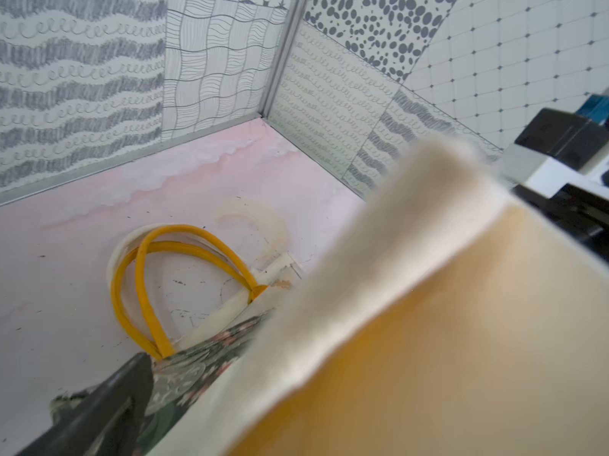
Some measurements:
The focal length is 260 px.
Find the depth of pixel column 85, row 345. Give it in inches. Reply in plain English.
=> Along the camera's viewing axis, pixel column 85, row 345 is 11.3 in out.
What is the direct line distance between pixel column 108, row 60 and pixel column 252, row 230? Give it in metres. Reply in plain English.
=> Straight-line distance, pixel column 108, row 60 to pixel column 252, row 230: 0.352 m.
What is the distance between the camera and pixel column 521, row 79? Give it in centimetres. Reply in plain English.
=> The estimated depth of pixel column 521, row 79 from the camera is 55.2 cm.
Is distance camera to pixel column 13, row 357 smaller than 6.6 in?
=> no
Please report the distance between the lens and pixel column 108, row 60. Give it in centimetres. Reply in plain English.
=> The estimated depth of pixel column 108, row 60 from the camera is 36.9 cm.
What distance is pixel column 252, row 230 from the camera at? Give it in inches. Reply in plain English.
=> Measured from the camera, pixel column 252, row 230 is 20.0 in away.
